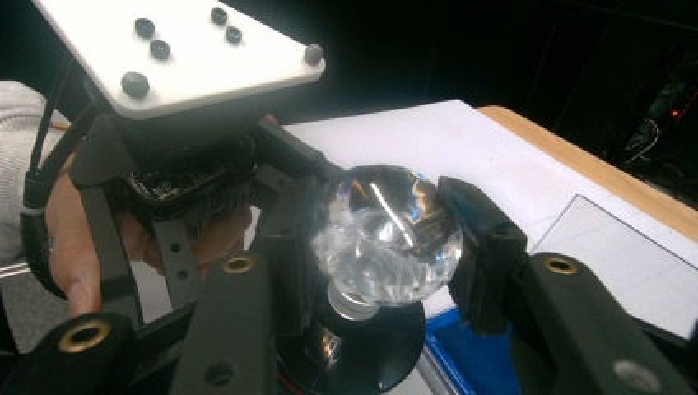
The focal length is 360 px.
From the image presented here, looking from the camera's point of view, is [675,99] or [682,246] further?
[675,99]

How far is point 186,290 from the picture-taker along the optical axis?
0.114 m

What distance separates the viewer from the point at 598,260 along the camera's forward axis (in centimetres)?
22.4

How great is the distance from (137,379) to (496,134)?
51.6 centimetres

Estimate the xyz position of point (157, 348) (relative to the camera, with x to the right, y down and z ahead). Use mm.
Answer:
(-34, 27, 63)

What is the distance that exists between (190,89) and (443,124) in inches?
18.36

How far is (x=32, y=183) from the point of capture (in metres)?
0.167

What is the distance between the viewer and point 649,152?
1.606 metres

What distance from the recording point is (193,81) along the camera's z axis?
0.302 feet

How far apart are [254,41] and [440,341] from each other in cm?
20.4

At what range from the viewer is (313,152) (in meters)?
0.164

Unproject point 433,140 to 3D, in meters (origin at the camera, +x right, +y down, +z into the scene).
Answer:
(0.113, -0.075, 0.474)

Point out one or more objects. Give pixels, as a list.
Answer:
- faceted crystal knob [387, 236]

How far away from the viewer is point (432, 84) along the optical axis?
4.086ft

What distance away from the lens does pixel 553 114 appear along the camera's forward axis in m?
1.376

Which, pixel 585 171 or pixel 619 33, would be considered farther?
pixel 619 33

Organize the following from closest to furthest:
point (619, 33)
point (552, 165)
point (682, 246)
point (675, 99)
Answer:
1. point (682, 246)
2. point (552, 165)
3. point (619, 33)
4. point (675, 99)

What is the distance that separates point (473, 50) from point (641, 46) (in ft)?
1.743
